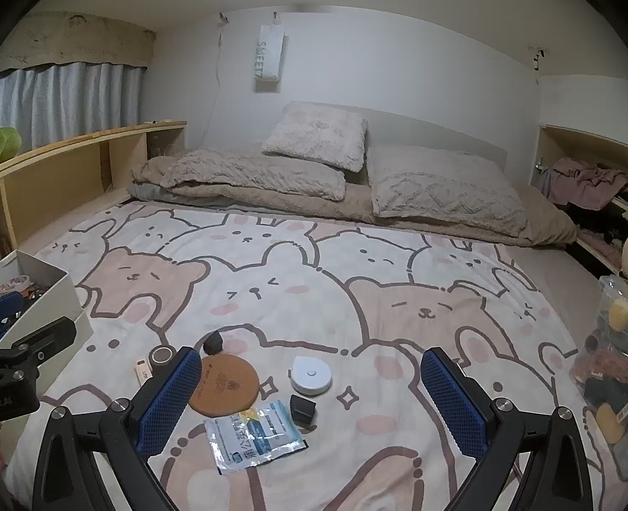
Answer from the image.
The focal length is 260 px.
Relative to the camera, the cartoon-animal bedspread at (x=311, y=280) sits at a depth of 19.9 inches.
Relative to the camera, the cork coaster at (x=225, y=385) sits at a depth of 10.7 inches.
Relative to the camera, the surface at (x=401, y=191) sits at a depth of 32.7 inches.
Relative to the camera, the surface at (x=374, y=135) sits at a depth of 43.6 inches.
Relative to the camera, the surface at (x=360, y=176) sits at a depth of 39.5 inches.
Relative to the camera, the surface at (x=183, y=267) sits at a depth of 20.5 inches.
